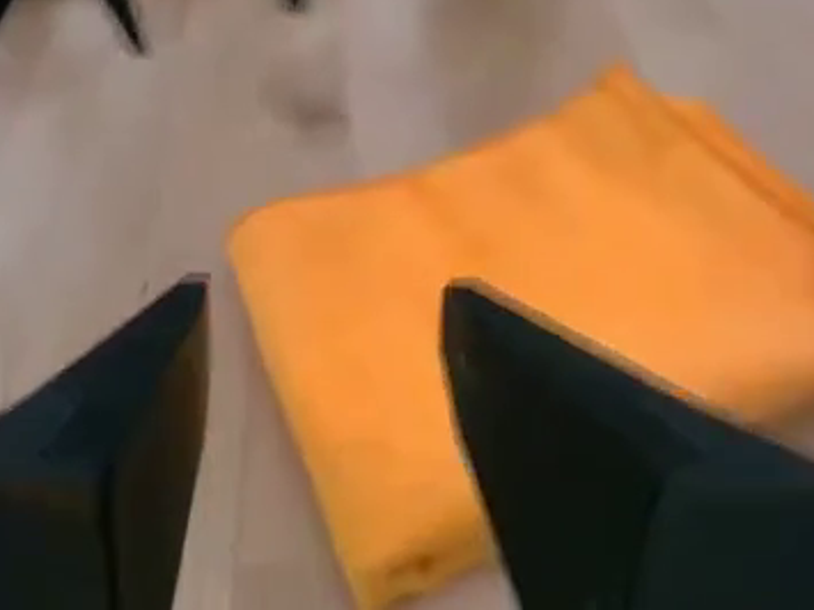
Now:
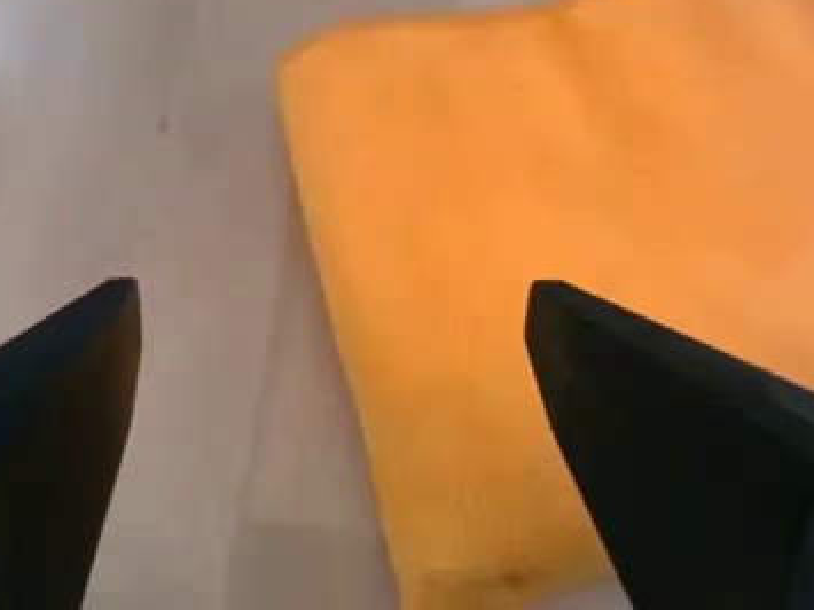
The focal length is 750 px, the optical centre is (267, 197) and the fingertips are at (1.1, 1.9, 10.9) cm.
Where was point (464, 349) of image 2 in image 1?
[378, 412]
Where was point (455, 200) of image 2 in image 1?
[361, 315]
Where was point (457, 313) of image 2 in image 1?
[370, 390]
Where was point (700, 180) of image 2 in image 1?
[523, 282]
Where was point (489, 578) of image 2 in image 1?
[407, 565]
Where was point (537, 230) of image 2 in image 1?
[419, 330]
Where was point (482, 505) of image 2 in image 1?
[400, 514]
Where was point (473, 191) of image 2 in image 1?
[373, 307]
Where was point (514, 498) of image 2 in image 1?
[423, 504]
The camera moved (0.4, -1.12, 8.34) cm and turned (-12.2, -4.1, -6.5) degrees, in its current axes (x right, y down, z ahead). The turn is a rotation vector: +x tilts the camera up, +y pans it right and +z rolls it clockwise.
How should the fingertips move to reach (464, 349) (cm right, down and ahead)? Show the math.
In image 1: (378, 412)
Lens distortion: small
With the camera's turn undone = (378, 412) rotated by (12.2, 4.1, 6.5) degrees = (413, 262)
Disparity in y = 262 − 349 = -87 px
Pixels from centre = 262 − 197 = 65 px
Depth = (focal length × move down − pixels from centre × move ahead) ÷ disparity = (750 × (-1.12) − 65 × 8.34) ÷ (-87) = (-840 − 542.1) ÷ (-87) = -1382.1 ÷ (-87) = 15.9 cm
Right of the camera = (x − centre x) × depth ÷ focal length = (464 − 267) × 15.9 ÷ 750 = 4.2 cm
Down from the camera = (y − centre y) × depth ÷ focal length = (349 − 197) × 15.9 ÷ 750 = 3.2 cm
Offset = (right, down, depth) − fingertips = (4.2, 3.2, 15.9) − (1.1, 1.9, 10.9) = (3.1, 1.3, 5.0) cm
If I closed now, would that point be between the fingertips? no
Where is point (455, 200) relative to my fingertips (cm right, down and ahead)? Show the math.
In image 1: (361, 315)
Lens distortion: small
With the camera's turn undone = (361, 315) rotated by (12.2, 4.1, 6.5) degrees = (410, 168)
Disparity in x = 410 − 455 = -45 px
Pixels from centre = 410 − 267 = 143 px
Depth = (focal length × move right − pixels from centre × move ahead) ÷ disparity = (750 × 0.4 − 143 × 8.34) ÷ (-45) = (300 − 1192.62) ÷ (-45) = -892.62 ÷ (-45) = 19.8 cm
Right of the camera = (x − centre x) × depth ÷ focal length = (455 − 267) × 19.8 ÷ 750 = 5.0 cm
Down from the camera = (y − centre y) × depth ÷ focal length = (200 − 197) × 19.8 ÷ 750 = 0.1 cm
Offset = (right, down, depth) − fingertips = (5.0, 0.1, 19.8) − (1.1, 1.9, 10.9) = (3.9, -1.8, 8.9) cm
If I closed now, would that point be between the fingertips? no
